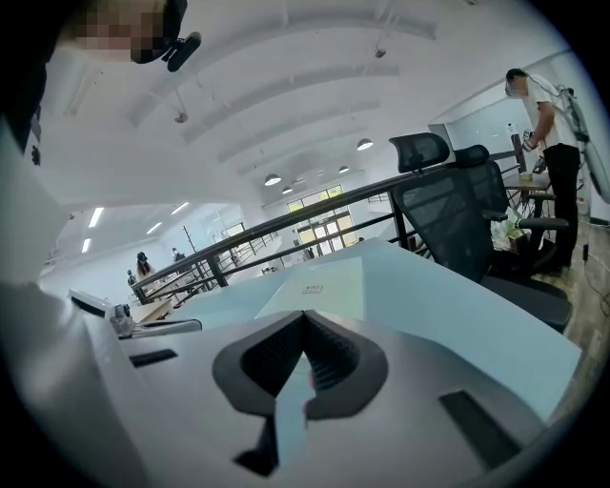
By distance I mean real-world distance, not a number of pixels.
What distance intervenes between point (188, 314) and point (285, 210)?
7.204 meters

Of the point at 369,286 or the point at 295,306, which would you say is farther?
the point at 369,286

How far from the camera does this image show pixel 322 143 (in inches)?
196.44

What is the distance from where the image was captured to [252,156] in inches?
176.96

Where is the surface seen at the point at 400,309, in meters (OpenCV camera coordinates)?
(0.203, 0.146, 0.252)

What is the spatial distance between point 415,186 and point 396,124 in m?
5.070

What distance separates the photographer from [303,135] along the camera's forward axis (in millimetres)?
4342

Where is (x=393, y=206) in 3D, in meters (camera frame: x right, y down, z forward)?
(0.599, -0.230, 0.868)

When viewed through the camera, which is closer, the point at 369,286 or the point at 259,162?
the point at 369,286

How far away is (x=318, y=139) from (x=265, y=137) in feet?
6.855

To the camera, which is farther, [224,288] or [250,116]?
[250,116]

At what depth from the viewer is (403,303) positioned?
0.263 metres

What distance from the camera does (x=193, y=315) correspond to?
53.6 centimetres

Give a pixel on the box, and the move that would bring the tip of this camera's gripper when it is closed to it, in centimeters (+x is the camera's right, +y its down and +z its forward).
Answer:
[319, 292], offset (4.4, 7.3, 22.9)

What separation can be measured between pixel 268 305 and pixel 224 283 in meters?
0.902

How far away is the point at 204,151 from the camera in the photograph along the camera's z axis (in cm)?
319.0

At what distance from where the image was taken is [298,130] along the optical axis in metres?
3.879

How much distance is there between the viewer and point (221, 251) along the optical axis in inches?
38.38
